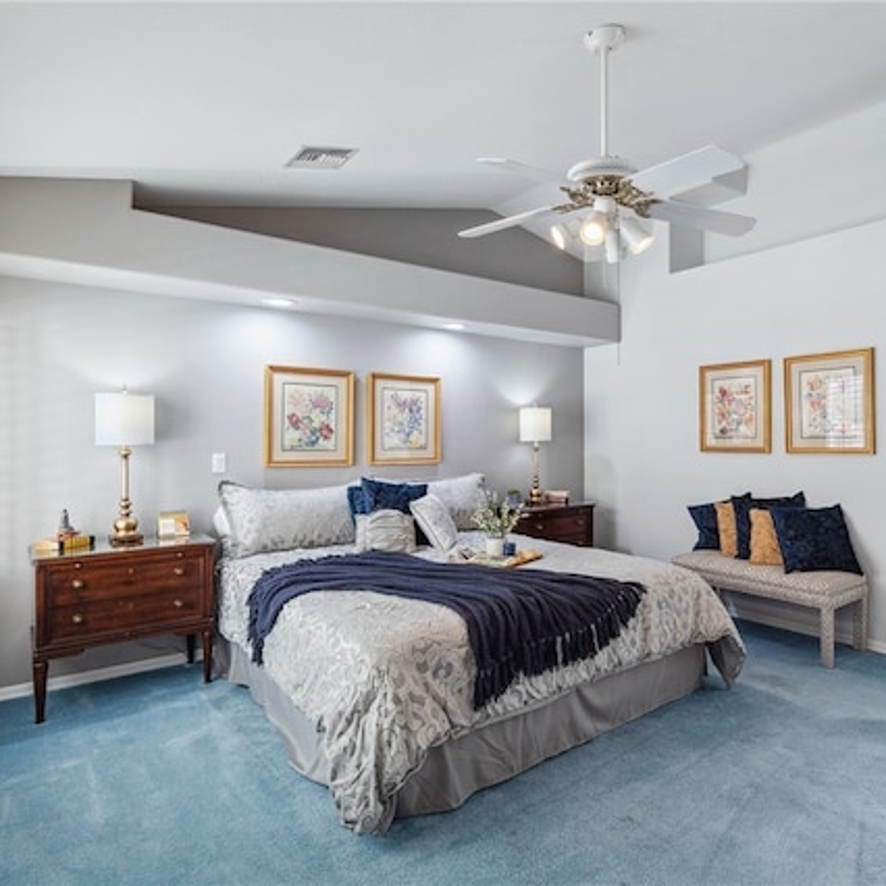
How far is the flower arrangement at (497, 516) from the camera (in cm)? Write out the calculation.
Edges: (506, 494), (491, 538)
Physical size: about 27.1 cm
Size in the image = sqrt((506 - 491)^2 + (538 - 494)^2) = 46 px
Focal length: about 680 px
Depth = focal length * physical size / size in the image = 680 * 27.1 / 46 = 400.6 cm
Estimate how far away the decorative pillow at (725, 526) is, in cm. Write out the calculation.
Edges: (724, 501), (730, 558)
Physical size: about 40.3 cm
Size in the image = sqrt((730 - 724)^2 + (558 - 501)^2) = 57 px
Depth = focal length * physical size / size in the image = 680 * 40.3 / 57 = 480.8 cm
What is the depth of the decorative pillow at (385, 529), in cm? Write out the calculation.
Edges: (355, 532), (415, 533)
Physical size: about 37.0 cm
Size in the image = sqrt((415 - 355)^2 + (533 - 532)^2) = 60 px
Depth = focal length * physical size / size in the image = 680 * 37.0 / 60 = 419.3 cm
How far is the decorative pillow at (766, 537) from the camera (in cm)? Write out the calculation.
Edges: (767, 509), (766, 566)
Physical size: about 37.8 cm
Size in the image = sqrt((767 - 766)^2 + (566 - 509)^2) = 57 px
Depth = focal length * physical size / size in the image = 680 * 37.8 / 57 = 450.9 cm
